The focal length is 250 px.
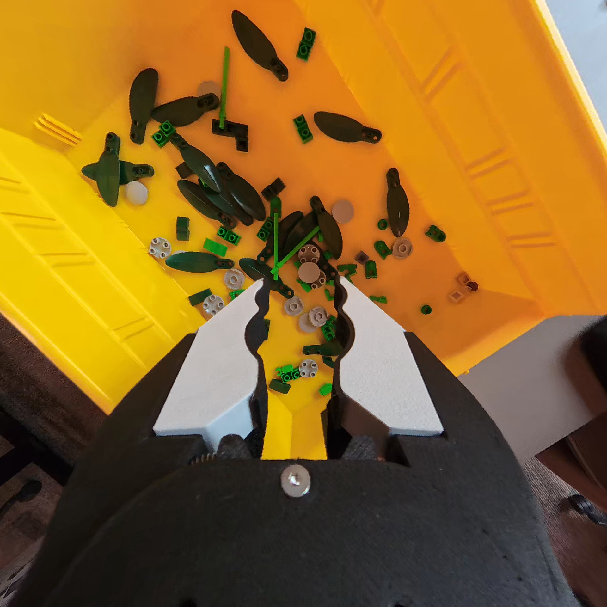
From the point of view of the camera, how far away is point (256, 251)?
7.58 inches

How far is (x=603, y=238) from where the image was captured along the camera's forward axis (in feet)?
0.350

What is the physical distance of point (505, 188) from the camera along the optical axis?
4.99 inches

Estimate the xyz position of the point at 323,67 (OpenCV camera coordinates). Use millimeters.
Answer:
(13, -157, 169)

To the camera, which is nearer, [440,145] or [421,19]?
[421,19]

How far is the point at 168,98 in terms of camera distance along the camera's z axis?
0.171 m

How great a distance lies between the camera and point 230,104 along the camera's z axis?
17.2cm

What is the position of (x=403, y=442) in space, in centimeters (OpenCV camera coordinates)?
(2.4, 3.3, 6.0)

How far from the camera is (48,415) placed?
39.33 inches

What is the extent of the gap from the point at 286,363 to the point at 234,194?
0.134 meters

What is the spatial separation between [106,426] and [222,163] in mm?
170

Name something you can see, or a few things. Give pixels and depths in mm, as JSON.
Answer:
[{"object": "yellow bin", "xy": [460, 137], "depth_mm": 129}]

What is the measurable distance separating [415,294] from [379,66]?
0.146m

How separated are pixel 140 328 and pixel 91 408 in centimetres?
120.5

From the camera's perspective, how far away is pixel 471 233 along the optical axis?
0.166 meters

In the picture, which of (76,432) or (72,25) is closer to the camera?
(72,25)

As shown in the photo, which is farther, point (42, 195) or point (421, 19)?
point (42, 195)

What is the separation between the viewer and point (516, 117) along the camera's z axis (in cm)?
10.4
